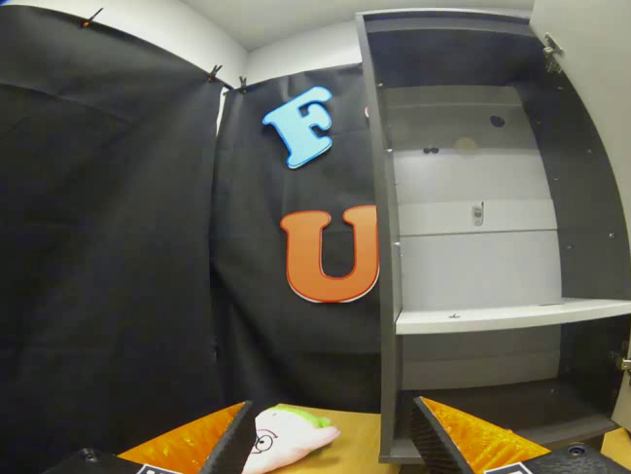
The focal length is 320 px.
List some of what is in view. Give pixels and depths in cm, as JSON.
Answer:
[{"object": "open cabinet", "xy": [488, 236], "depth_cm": 54.9}, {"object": "plush toy", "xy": [284, 429], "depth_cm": 43.6}]

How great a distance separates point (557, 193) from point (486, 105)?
0.930 feet

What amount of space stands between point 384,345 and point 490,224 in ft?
1.301

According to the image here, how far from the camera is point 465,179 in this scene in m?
0.582

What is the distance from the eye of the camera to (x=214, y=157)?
997mm

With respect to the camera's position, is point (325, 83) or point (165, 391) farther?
point (325, 83)

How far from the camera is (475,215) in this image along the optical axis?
1.847ft

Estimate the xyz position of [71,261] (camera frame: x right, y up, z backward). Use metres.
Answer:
(-0.644, -0.050, -0.632)

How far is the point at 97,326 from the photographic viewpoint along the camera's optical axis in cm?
65.2

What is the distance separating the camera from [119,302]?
0.706 metres

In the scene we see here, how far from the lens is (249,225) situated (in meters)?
0.908

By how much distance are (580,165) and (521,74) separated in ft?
1.037

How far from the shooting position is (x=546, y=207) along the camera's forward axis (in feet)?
1.670

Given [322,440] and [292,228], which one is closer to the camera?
[322,440]

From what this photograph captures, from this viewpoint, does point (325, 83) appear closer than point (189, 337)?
No

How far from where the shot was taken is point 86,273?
658 millimetres

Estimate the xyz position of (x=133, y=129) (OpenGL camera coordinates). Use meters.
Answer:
(-0.545, 0.375, -0.770)

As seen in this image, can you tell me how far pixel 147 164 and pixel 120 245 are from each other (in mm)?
281
